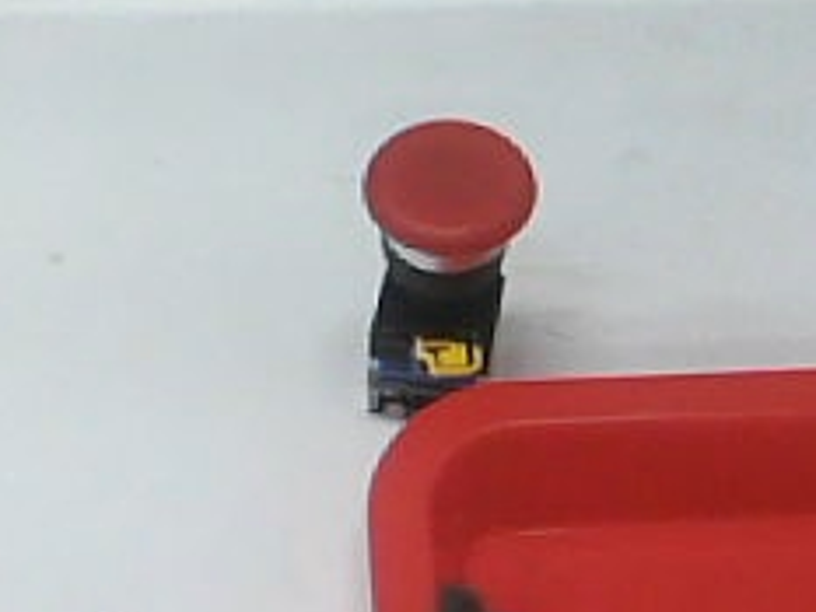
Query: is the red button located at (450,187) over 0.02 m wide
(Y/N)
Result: Y.
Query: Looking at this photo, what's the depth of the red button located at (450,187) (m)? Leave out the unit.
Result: 0.379
